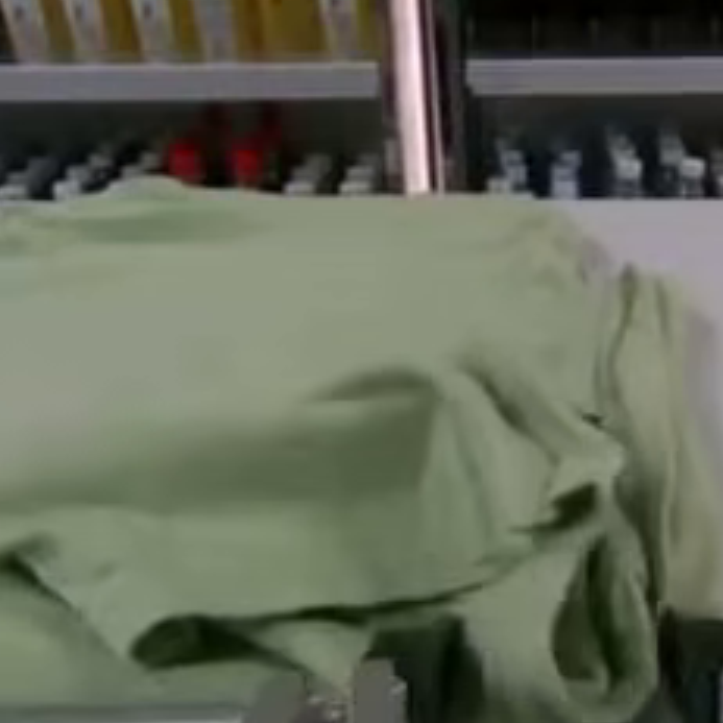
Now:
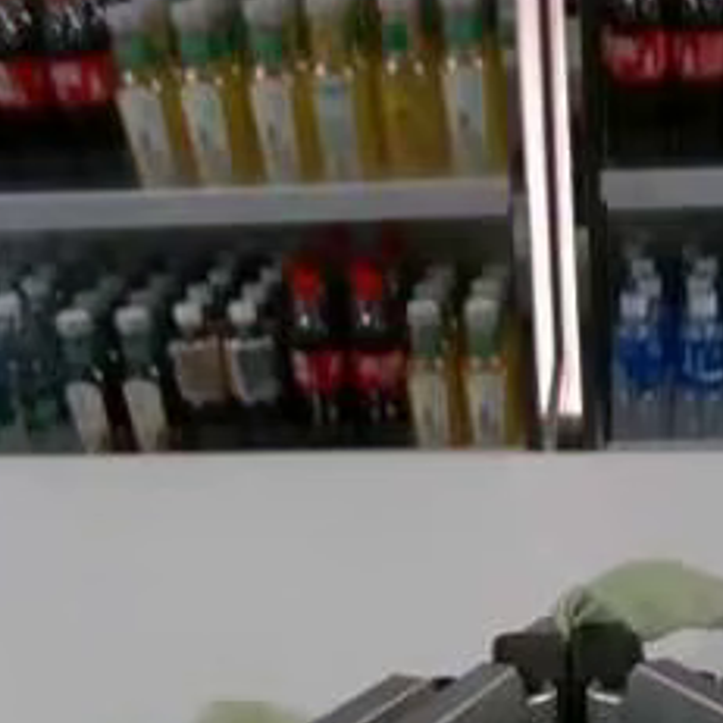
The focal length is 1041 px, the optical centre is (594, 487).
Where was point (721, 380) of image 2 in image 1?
hidden
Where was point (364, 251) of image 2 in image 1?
[243, 139]
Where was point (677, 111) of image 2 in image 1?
[536, 2]
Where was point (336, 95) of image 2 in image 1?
out of view
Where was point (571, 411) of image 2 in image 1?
hidden
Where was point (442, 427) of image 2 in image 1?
hidden
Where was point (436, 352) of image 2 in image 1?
hidden
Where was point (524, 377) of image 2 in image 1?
hidden
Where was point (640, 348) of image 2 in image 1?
hidden
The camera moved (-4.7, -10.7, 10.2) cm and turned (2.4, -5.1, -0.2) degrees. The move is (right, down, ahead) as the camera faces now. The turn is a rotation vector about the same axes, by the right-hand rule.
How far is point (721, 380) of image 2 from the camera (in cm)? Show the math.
Match in image 1: hidden, so can't triangulate
Depth by eye ≈ 125.6 cm
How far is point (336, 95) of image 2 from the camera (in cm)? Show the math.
Match in image 1: out of view, so can't triangulate
Depth by eye ≈ 113.5 cm
